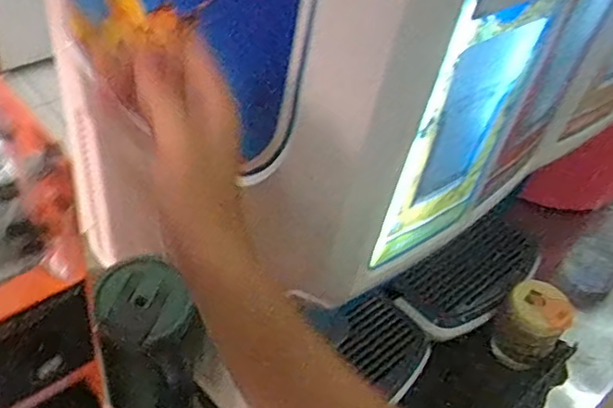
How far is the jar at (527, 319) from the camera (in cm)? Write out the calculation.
Edge pixels: (555, 286), (500, 362)
Actual span ≈ 13.0 cm
Span in pixels = √((555 − 500)² + (362 − 286)²) = 94 px
Focal length ≈ 630 px
Depth = focal length × actual span ÷ span in pixels = 630 × 13.0 ÷ 94 = 87.1 cm
